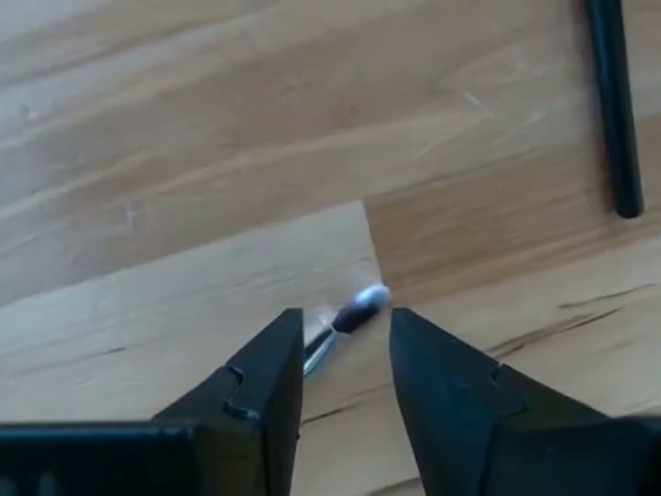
Looking at this photo, what's the depth of the spot at pixel (179,353) in meters? Format: JSON -> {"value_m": 0.117}
Tell me the distance between the camera and the spot at pixel (506,303). [meters] Format: JSON -> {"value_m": 0.124}
Tell me the distance between the camera and the spot at pixel (126,391). [meters] Format: JSON -> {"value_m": 0.118}
Estimate how far the spot at pixel (138,401) lies from the spot at pixel (179,353) in the physical scene. [meters] Format: JSON -> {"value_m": 0.019}
What's the depth of the spot at pixel (606,101) in this frame in meters? Format: JSON -> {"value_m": 0.106}
distance camera the spot at pixel (343,350)
[meters] Format: JSON -> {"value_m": 0.123}
